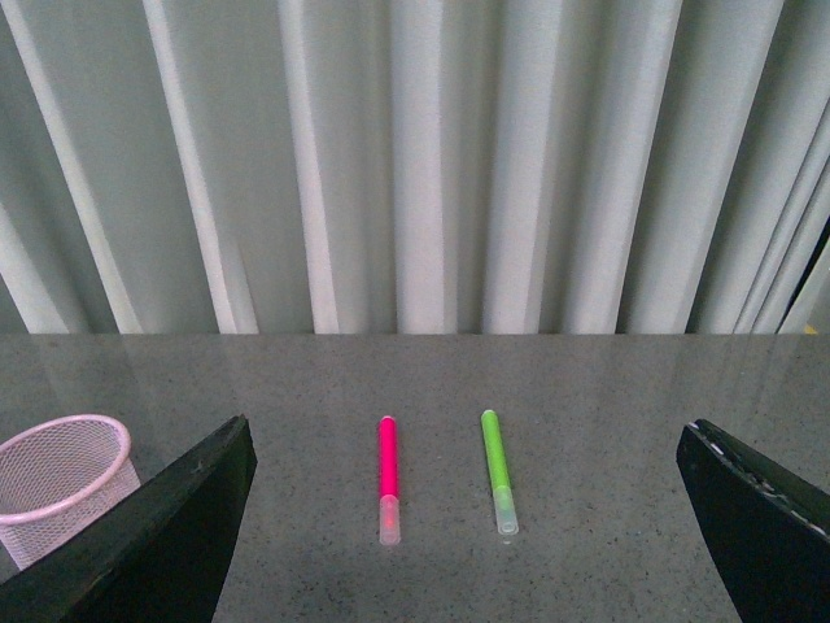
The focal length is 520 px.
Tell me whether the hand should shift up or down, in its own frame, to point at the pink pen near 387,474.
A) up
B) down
B
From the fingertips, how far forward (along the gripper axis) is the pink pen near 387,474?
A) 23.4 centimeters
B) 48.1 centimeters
A
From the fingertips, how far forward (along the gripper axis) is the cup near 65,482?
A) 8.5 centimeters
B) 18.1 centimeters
B
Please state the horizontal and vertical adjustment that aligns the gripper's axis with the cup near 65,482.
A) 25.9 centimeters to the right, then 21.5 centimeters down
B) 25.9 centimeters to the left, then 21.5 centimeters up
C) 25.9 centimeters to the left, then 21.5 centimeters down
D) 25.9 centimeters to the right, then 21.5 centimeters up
C
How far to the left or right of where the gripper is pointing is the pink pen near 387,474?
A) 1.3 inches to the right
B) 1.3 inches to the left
B
